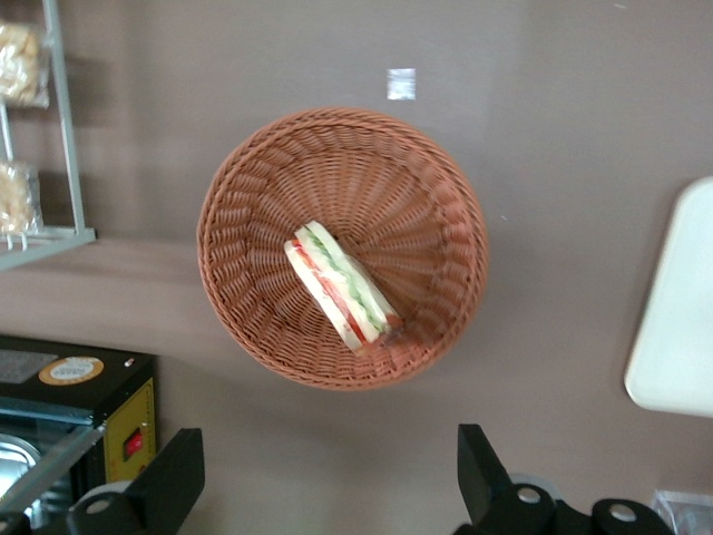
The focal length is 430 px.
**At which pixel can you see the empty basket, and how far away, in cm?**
I can't see the empty basket here.

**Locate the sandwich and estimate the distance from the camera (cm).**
(340, 287), 41.1 cm

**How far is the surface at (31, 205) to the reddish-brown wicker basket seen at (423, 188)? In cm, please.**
A string stretched from the surface at (31, 205) to the reddish-brown wicker basket seen at (423, 188) would measure 38.7 cm.

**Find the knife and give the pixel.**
I can't answer that: there isn't a knife in the photo.

